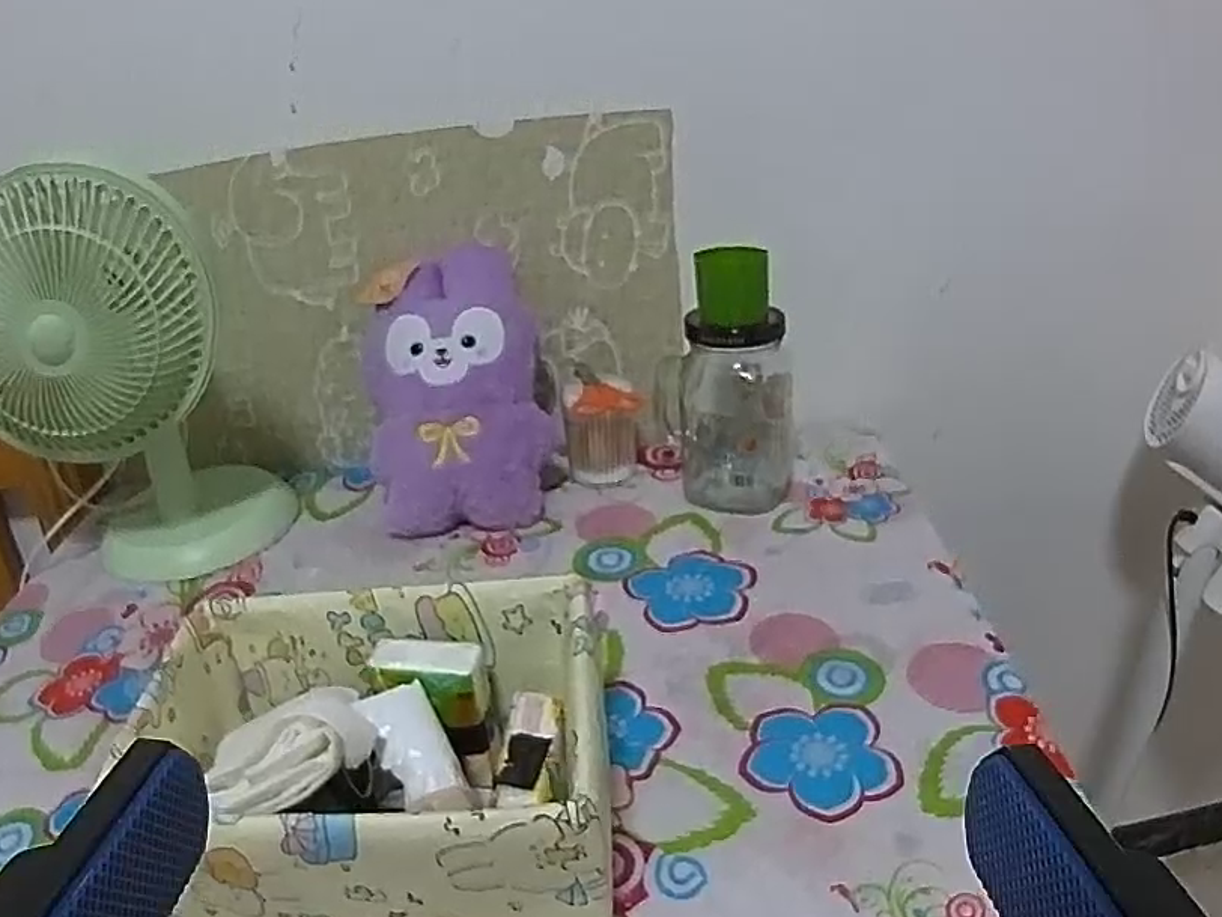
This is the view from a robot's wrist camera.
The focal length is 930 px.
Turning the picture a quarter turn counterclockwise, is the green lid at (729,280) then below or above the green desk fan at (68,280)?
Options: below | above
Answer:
above
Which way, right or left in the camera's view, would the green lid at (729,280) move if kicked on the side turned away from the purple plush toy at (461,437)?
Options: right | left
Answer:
left
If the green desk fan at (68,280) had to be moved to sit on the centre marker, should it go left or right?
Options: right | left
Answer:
right
